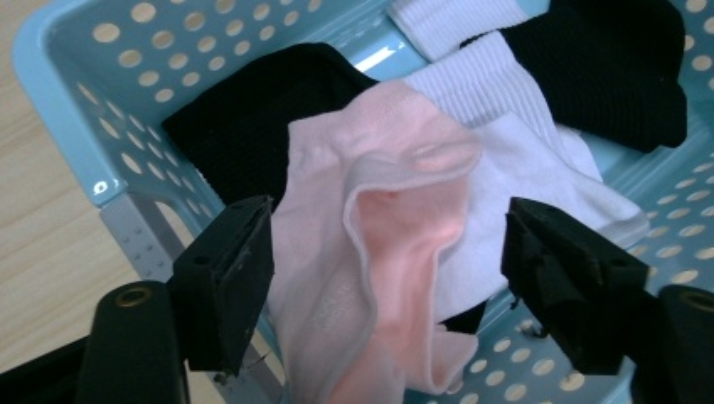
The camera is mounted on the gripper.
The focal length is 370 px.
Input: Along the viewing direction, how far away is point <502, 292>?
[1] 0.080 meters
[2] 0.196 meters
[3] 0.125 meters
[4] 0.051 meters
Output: 2
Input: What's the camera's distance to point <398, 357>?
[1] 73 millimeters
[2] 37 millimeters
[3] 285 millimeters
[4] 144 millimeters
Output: 4
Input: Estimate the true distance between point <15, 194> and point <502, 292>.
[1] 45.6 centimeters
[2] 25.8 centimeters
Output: 2
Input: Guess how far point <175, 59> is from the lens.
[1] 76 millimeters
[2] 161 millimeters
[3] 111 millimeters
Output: 2
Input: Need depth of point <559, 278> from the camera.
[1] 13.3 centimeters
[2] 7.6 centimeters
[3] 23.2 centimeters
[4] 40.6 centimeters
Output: 2
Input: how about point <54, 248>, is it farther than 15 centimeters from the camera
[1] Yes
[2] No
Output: 1
